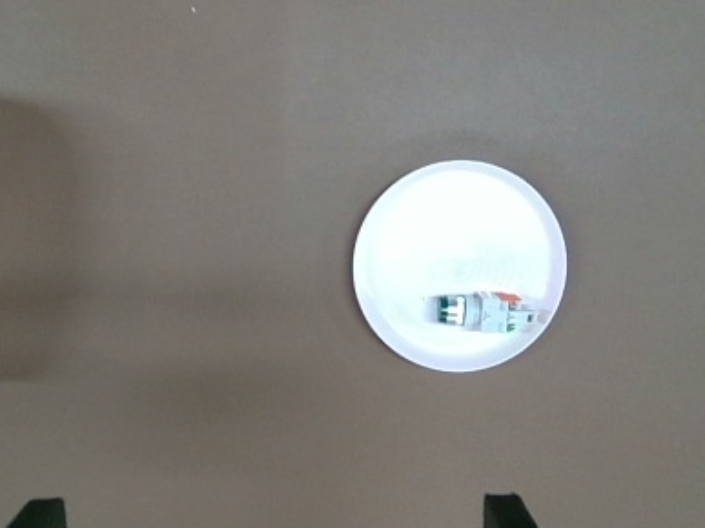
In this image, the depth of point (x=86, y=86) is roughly 61 centimetres.
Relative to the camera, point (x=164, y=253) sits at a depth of 62 centimetres.
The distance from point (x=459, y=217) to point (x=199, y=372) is 27 centimetres.
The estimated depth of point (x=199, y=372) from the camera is 64 centimetres.
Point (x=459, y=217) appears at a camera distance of 62 centimetres.
